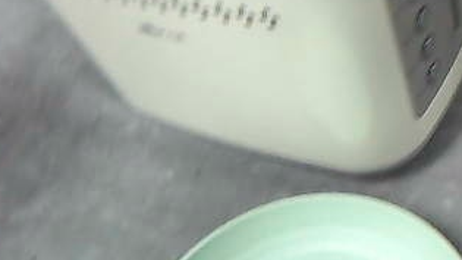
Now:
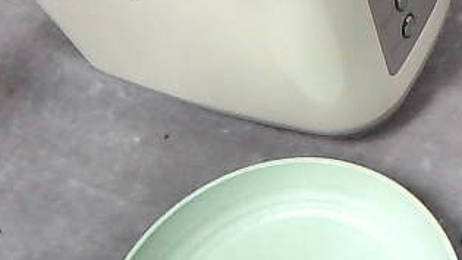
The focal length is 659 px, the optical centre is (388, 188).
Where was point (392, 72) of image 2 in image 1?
[416, 117]
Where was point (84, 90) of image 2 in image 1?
[120, 128]
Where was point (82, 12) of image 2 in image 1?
[128, 55]
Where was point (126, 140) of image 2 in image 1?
[160, 175]
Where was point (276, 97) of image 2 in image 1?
[306, 137]
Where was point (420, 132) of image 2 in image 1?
[441, 174]
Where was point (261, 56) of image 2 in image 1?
[296, 97]
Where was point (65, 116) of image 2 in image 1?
[102, 153]
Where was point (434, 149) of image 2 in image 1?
[456, 189]
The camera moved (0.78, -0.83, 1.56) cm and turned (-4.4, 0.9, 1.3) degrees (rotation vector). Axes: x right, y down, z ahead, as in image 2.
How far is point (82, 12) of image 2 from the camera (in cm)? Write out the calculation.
In image 1: (128, 55)
Lens distortion: small
Without the rotation = (128, 55) rotated by (4.4, -0.9, -1.3) degrees = (107, 7)
Parallax in x = 107 - 82 = 25 px
Pixels from centre = 107 - 388 = -281 px
Depth = (focal length × move right - pixels from centre × move ahead) / parallax = (659 × 0.78 - (-281) × 1.56) / 25 = (514.02 - (-438.36)) / 25 = 952.38 / 25 = 38.1 cm
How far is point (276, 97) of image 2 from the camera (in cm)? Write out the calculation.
In image 1: (306, 137)
Lens distortion: small
Without the rotation = (306, 137) rotated by (4.4, -0.9, -1.3) degrees = (293, 88)
Parallax in x = 293 - 276 = 17 px
Pixels from centre = 293 - 388 = -95 px
Depth = (focal length × move right - pixels from centre × move ahead) / parallax = (659 × 0.78 - (-95) × 1.56) / 17 = (514.02 - (-148.2)) / 17 = 662.22 / 17 = 39.0 cm
